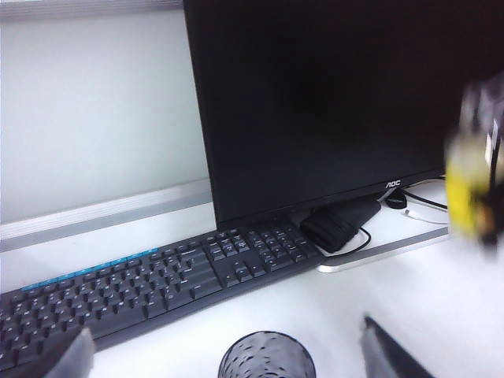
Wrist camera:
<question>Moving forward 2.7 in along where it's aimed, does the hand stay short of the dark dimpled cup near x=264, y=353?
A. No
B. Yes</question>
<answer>B</answer>
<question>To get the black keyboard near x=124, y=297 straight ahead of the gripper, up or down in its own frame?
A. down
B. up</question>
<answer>A</answer>
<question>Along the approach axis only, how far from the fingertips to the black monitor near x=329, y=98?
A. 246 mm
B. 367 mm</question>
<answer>B</answer>
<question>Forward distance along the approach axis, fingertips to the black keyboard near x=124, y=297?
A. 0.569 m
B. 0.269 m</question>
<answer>B</answer>
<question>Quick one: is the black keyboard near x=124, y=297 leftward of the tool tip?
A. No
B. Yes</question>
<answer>B</answer>
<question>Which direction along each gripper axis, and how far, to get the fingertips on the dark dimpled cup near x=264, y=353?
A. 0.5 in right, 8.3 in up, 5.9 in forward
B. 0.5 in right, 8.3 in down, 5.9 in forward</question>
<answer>B</answer>
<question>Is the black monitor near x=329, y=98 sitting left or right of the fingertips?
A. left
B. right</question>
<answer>B</answer>
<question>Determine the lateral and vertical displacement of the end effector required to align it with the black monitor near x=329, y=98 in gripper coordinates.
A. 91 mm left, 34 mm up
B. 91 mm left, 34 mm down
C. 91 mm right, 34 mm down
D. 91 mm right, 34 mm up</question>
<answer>C</answer>
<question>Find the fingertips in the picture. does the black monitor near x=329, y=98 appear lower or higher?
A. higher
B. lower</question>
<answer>A</answer>
